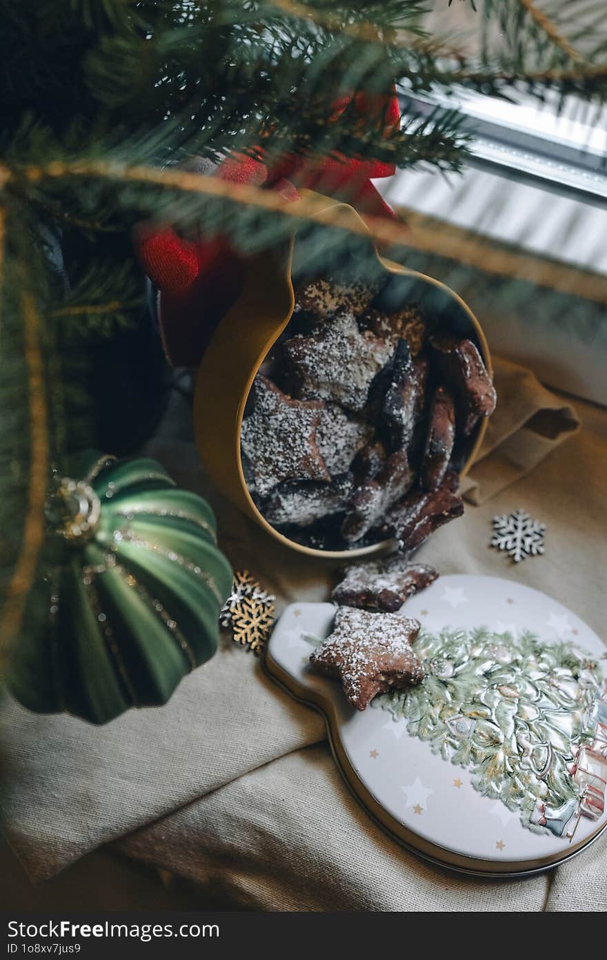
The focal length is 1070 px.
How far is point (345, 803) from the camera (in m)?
0.489
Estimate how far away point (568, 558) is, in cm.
58.0
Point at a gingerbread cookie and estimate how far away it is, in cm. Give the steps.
Pixel: (281, 437)
Edge pixels: (265, 377), (290, 479)
Span in the image = sqrt((290 - 265)**2 + (479 - 377)**2) = 105 px
True span ~ 4.8 cm
Depth = focal length * true span / span in the image = 1070 * 4.8 / 105 = 48.9 cm
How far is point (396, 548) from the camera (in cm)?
54.6
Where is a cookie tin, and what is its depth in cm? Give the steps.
Pixel: (254, 346)
Edge pixels: (196, 444), (407, 269)
Span in the image = sqrt((407 - 196)**2 + (444 - 269)**2) = 274 px
True span ~ 12.2 cm
Depth = focal length * true span / span in the image = 1070 * 12.2 / 274 = 47.6 cm
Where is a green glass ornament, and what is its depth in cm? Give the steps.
Pixel: (119, 592)
Edge pixels: (76, 715), (163, 468)
Span in the image = sqrt((163 - 76)**2 + (715 - 468)**2) = 262 px
True span ~ 9.0 cm
Depth = focal length * true span / span in the image = 1070 * 9.0 / 262 = 36.8 cm
